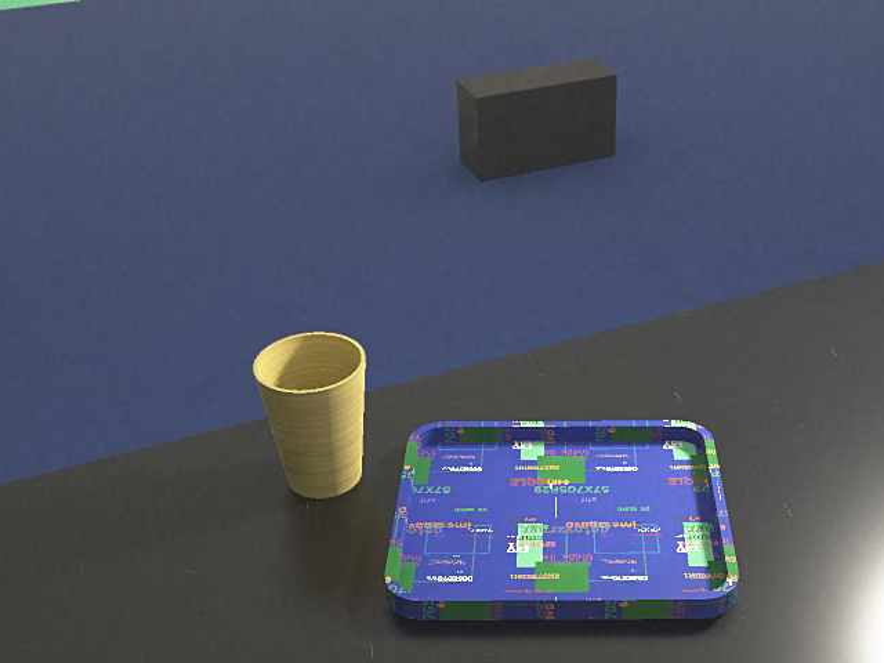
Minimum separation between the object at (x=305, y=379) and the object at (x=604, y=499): 3.5 cm
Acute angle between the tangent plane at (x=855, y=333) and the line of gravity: 90°
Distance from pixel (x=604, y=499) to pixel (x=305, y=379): 26.2 cm
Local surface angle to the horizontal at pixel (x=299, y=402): 83°
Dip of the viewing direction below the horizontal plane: 32°
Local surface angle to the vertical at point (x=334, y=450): 7°
